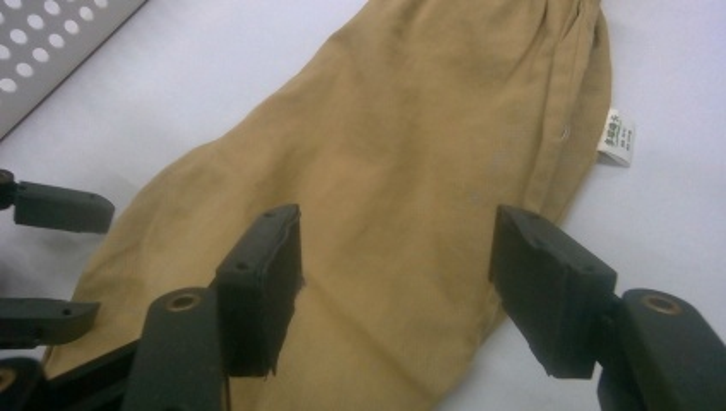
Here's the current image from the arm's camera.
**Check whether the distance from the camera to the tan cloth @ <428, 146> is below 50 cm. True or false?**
true

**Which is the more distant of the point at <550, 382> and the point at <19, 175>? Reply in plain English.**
Between the point at <19, 175> and the point at <550, 382>, the one that lies farther from the camera is the point at <19, 175>.

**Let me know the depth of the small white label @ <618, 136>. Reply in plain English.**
The camera sees the small white label @ <618, 136> at a depth of 18.5 cm.

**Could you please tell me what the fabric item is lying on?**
The fabric item is lying on a pale, whitish surface.

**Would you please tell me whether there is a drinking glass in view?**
No, there is no drinking glass in view.

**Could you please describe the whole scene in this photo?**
A tan fabric item with a small white tag along its right edge lies on a pale, whitish surface. Dark gripper fingers reach in from the bottom and left of the view. Part of a grey panel with round holes shows in the top left corner.

